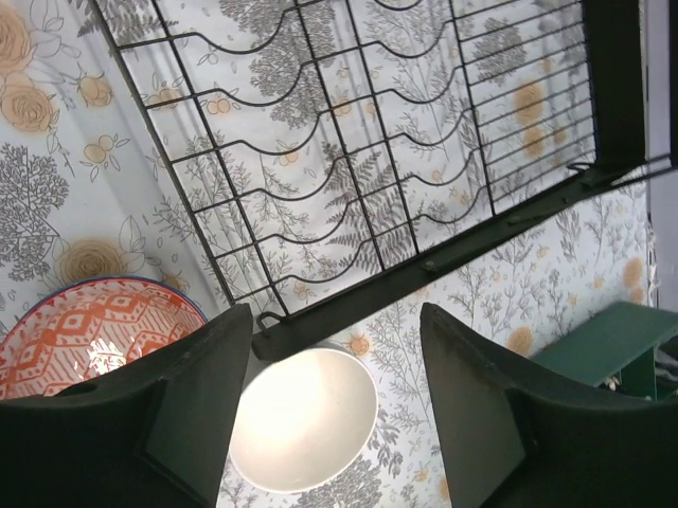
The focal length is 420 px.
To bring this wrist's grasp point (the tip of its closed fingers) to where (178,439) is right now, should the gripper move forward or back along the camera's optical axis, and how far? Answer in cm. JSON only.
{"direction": "back", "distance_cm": 6.6}

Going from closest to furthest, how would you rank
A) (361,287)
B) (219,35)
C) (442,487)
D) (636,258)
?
(219,35) → (361,287) → (442,487) → (636,258)

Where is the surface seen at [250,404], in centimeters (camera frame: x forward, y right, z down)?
(35.0, -7.5, 12.3)

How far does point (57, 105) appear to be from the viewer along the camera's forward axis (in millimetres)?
259

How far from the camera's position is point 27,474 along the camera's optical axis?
0.048 m

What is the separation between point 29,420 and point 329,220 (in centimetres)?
31.1

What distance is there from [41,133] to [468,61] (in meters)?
0.339

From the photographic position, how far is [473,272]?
0.427 m

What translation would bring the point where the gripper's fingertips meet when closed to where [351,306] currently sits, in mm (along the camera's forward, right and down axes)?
(171, 10, 17)

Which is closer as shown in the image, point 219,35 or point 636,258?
point 219,35

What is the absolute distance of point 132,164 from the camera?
11.12 inches

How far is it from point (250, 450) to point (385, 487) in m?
0.196

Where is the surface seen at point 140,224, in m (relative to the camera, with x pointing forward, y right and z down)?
(0.292, -0.140, -0.024)

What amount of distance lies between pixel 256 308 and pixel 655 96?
18.80 inches

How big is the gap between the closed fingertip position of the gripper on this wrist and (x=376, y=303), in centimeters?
16.8

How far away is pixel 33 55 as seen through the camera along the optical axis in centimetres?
24.9

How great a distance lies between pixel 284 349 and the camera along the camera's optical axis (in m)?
0.290

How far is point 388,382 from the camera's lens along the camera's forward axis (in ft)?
1.350

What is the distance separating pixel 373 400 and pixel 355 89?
251 mm

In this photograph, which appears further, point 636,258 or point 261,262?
point 636,258

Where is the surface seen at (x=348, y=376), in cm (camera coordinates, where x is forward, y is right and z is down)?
(34.4, 0.7, 9.7)

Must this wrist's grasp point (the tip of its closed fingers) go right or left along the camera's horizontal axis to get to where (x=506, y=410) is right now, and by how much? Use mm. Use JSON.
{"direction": "right", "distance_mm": 31}

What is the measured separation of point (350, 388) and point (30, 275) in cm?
24.6

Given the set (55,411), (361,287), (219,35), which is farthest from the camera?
(361,287)

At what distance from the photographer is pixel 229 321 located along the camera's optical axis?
0.397 ft

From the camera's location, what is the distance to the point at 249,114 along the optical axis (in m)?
0.307
